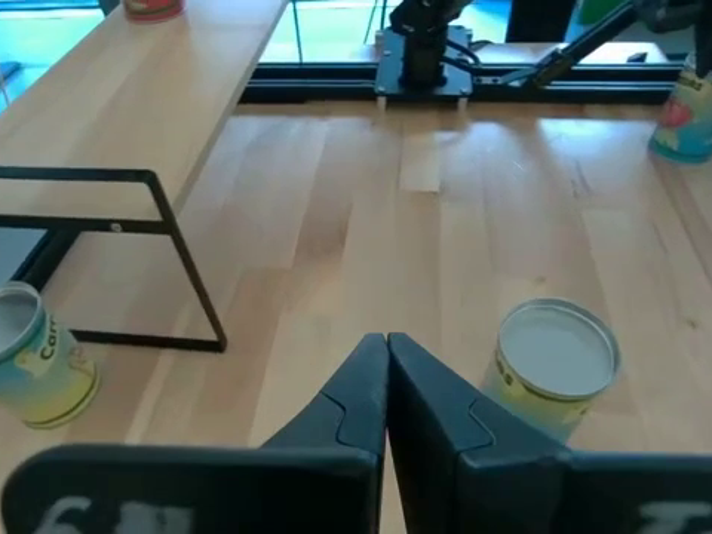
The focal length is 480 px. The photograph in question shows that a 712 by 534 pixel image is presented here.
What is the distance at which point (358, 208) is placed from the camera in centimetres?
51.5

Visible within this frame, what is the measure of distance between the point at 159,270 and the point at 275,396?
7.38 inches

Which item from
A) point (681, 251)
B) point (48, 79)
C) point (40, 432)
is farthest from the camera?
point (681, 251)

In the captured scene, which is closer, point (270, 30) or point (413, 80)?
point (270, 30)

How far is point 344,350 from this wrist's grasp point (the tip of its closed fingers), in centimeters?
29.3

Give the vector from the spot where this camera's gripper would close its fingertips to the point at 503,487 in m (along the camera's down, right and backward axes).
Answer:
(0.002, 0.009, 0.062)

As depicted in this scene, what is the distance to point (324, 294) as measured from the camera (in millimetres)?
438

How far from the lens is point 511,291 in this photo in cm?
43.4

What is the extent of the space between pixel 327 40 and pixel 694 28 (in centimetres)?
48.6

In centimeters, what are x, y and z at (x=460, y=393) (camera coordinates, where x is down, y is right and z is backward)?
(2.0, 1.6, -7.6)

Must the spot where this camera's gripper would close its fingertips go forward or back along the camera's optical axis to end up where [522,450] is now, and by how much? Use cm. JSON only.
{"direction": "back", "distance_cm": 5.1}

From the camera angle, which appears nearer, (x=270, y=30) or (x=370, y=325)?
(x=370, y=325)

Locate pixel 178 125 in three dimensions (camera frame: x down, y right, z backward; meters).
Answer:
(-0.110, -0.137, -0.366)

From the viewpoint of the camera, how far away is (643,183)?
527 millimetres

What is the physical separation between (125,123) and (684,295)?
1.606 ft

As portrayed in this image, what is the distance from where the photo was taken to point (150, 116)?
14.81 inches

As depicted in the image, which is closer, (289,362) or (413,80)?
(289,362)

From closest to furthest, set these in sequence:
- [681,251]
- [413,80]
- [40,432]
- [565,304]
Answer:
[565,304] < [40,432] < [681,251] < [413,80]

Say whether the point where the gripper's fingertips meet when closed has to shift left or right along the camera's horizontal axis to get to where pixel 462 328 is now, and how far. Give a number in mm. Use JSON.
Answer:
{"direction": "right", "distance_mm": 83}

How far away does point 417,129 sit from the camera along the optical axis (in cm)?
61.0

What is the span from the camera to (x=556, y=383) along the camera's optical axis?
0.269m

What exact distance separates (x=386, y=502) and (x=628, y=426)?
0.182 m

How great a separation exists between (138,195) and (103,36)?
29.0cm

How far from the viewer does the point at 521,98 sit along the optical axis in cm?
64.0

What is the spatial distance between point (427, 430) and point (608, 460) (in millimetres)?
38

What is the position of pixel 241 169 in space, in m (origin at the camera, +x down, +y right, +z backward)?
(-0.116, -0.138, -0.569)

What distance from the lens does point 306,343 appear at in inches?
15.90
